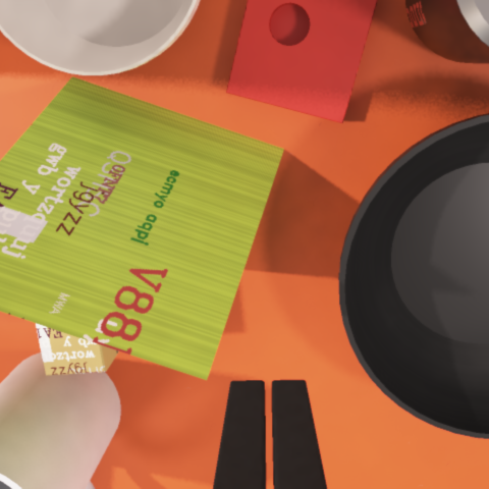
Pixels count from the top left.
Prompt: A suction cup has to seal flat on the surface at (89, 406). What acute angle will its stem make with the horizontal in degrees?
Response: 0

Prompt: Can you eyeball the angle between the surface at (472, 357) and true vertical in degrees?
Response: 51

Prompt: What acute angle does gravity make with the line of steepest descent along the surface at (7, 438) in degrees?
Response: 0

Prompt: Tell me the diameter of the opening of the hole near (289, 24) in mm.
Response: 20

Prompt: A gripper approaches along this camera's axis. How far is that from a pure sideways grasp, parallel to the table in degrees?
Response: 74

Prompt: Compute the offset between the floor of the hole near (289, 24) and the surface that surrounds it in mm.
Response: 10

